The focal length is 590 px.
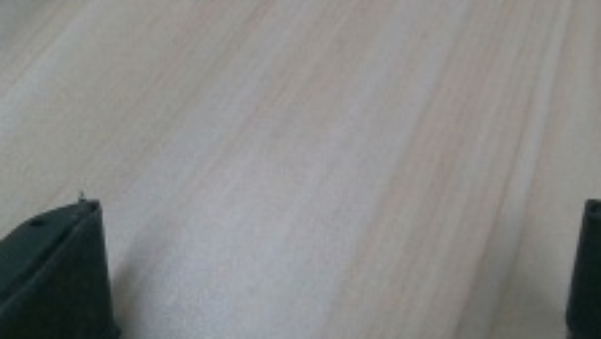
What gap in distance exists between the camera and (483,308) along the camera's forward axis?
0.113 meters

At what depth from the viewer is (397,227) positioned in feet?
0.403

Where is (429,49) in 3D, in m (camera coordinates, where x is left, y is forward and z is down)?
(-0.032, 0.150, -0.030)

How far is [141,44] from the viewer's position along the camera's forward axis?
152 mm

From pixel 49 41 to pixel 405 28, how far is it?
0.093m

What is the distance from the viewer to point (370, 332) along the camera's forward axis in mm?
110

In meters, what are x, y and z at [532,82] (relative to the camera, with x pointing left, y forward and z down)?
(-0.056, 0.145, -0.021)

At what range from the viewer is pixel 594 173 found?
0.132 m

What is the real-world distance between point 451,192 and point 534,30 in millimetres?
56

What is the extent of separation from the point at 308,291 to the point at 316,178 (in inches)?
1.03

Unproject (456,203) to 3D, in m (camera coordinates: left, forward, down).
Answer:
(-0.033, 0.126, 0.007)

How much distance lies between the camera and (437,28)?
0.505 ft

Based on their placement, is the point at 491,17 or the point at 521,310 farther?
the point at 491,17

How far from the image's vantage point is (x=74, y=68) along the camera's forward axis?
0.148 meters

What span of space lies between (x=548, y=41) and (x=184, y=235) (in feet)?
0.342

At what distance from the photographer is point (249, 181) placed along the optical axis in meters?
0.128

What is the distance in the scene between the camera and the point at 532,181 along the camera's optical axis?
13.0cm

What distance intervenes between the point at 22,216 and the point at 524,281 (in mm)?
106

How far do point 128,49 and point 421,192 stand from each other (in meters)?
0.083
